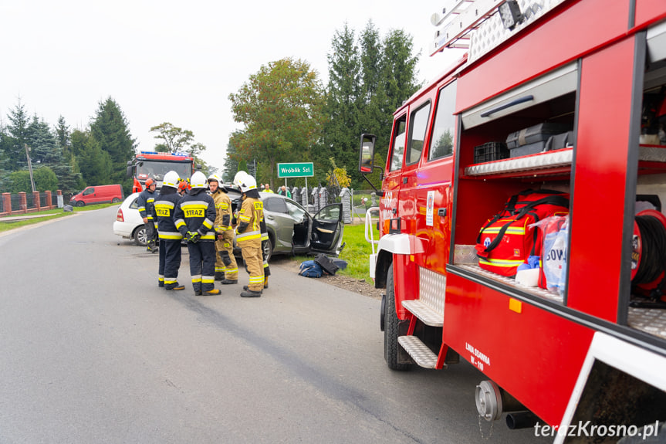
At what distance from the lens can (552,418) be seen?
5.87 feet

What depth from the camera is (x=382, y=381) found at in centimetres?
395

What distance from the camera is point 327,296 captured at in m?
7.46

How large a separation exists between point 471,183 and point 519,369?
1358mm

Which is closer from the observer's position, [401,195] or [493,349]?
[493,349]

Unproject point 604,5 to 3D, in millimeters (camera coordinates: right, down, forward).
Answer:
(980, -782, 1620)

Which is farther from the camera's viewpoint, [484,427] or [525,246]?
[484,427]

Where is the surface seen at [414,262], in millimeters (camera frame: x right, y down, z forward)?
(690, 348, 3826)

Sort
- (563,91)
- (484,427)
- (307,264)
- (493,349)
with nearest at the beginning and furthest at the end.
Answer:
(563,91) < (493,349) < (484,427) < (307,264)

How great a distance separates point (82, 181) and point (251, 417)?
63097mm

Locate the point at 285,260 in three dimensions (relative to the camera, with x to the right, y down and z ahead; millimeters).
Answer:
(-1185, 971, 11305)

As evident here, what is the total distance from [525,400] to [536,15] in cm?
173

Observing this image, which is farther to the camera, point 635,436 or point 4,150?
point 4,150

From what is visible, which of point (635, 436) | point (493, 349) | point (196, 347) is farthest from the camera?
point (196, 347)

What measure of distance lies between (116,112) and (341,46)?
4639 centimetres

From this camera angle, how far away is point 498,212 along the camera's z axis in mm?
3104

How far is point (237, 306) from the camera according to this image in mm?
6719

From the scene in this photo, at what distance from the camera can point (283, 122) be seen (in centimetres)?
3350

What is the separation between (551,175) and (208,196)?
5.93 metres

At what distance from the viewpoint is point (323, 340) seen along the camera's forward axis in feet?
16.6

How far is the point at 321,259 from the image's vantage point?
9289 mm

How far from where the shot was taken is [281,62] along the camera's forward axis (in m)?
34.6

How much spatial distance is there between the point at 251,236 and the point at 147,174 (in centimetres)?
1166
